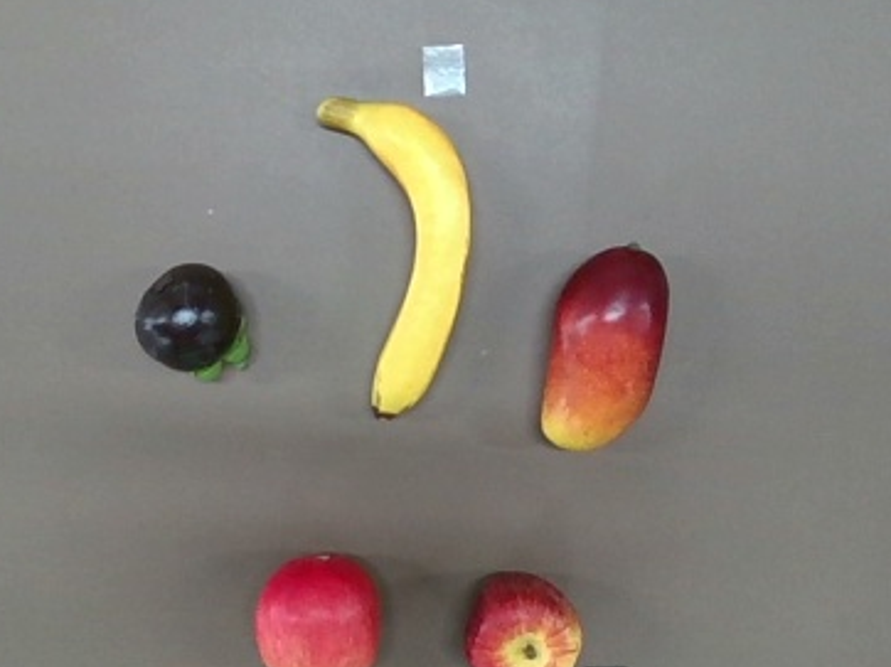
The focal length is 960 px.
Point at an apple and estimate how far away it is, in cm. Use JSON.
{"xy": [525, 631], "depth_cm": 55.0}
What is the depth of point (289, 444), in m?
0.598
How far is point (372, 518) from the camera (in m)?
0.602
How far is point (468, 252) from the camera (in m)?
0.554
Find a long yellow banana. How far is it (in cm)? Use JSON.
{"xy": [399, 136], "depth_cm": 54.1}
